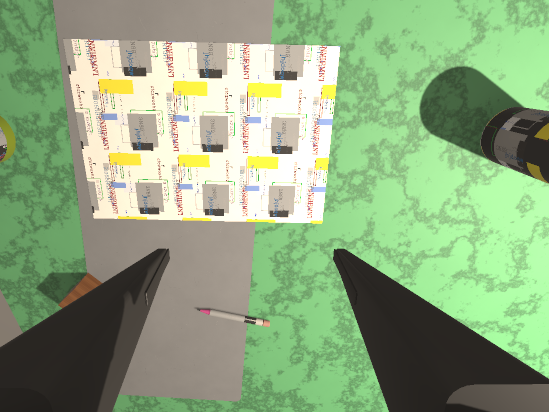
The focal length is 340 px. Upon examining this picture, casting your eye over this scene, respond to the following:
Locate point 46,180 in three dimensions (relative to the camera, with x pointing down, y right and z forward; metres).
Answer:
(-0.032, -0.284, 0.407)

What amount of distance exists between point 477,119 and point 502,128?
3.4 cm

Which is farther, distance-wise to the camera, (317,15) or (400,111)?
(400,111)

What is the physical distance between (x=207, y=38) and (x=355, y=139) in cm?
20.1

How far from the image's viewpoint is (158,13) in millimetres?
345

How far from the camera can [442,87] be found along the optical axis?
387 mm

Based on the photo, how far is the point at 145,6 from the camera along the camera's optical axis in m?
0.342

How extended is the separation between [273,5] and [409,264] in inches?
14.37

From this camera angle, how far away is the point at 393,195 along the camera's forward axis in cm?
43.4

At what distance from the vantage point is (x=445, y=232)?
1.499 ft

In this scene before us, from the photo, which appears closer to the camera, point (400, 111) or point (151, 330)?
point (400, 111)

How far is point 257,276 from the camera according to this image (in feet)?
1.546

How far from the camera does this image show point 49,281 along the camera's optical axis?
0.461 meters

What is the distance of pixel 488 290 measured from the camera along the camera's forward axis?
1.623 feet

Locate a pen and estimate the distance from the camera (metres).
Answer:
[236,317], 0.486 metres

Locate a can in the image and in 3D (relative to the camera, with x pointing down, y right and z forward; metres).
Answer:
(535, 145), at (-0.057, 0.245, 0.329)

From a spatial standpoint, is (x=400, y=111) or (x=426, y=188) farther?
(x=426, y=188)

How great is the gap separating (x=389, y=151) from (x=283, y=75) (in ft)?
0.510

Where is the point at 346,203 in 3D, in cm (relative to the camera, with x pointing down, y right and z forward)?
(-0.3, 9.1, 43.5)
